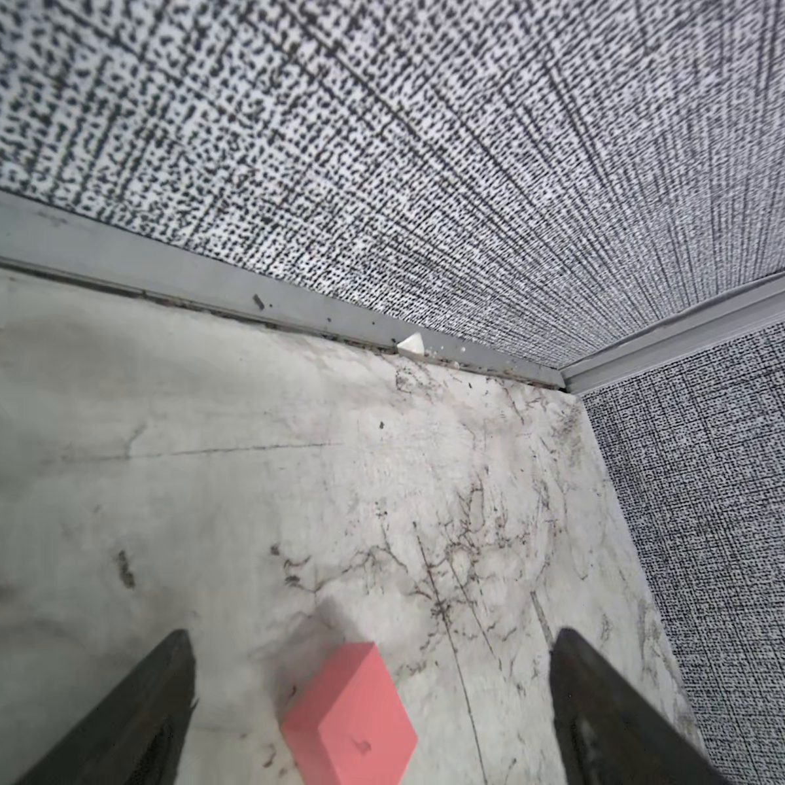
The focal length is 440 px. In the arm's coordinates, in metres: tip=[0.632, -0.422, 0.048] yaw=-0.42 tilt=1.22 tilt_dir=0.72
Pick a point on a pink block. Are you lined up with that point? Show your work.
Pink block: at (352, 720)
Where the gripper would land if lowered vertically: (259, 664)
Error right in the picture ≈ 0.021 m
Error up in the picture ≈ -0.012 m
Picture right, in the arm's axes = (cos(yaw), sin(yaw)) = (cos(-0.42), sin(-0.42)) = (0.913, -0.408)
Picture up, in the arm's axes = (-sin(yaw), cos(yaw)) = (0.408, 0.913)
Move = error right · picture right + error up · picture up = 0.021 · (0.913, -0.408) + (-0.012) · (0.408, 0.913) = (0.014, -0.020) m
Target = tip + move = (0.632, -0.422) + (0.014, -0.020) = (0.646, -0.442) m
Length of the move = √(0.014² + (-0.020)²) = 0.024 m
Lined up (within 0.02 m)? 0.024 ≥ 0.02, so no
